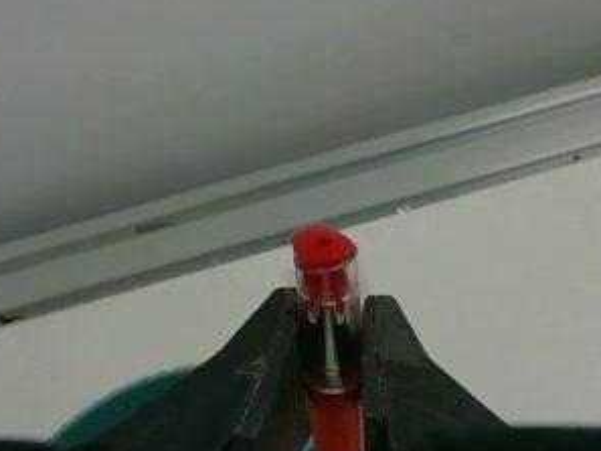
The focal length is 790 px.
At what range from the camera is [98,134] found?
403mm

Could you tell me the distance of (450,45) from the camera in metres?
0.39

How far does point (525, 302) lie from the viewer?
336 millimetres

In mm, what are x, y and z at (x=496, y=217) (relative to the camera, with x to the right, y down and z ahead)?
(91, -4, 358)

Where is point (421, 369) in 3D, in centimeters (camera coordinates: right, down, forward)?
(1.6, 1.9, 10.2)

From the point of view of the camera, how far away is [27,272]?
0.42m

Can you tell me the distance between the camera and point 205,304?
0.37 m

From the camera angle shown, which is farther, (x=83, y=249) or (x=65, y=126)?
(x=83, y=249)

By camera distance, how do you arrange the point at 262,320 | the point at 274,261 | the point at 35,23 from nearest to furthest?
the point at 262,320 < the point at 35,23 < the point at 274,261

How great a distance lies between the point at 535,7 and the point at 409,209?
4.65 inches

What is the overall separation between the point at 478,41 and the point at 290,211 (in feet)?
0.42

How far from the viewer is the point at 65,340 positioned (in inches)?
14.88

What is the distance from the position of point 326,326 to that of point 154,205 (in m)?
0.30

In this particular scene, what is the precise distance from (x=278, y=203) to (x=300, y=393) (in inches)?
10.92

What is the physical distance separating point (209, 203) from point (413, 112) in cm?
12.1

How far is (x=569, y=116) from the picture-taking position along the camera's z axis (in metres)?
0.40

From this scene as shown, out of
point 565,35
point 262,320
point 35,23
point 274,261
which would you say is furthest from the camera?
point 565,35

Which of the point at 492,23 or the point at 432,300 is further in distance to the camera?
the point at 492,23

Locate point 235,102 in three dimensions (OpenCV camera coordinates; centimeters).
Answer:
(-3.2, -6.2, 40.1)

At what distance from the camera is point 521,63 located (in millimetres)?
414

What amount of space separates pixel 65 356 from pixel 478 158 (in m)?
0.22

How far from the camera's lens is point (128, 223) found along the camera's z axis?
42.6 centimetres

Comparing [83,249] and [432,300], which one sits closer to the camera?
[432,300]
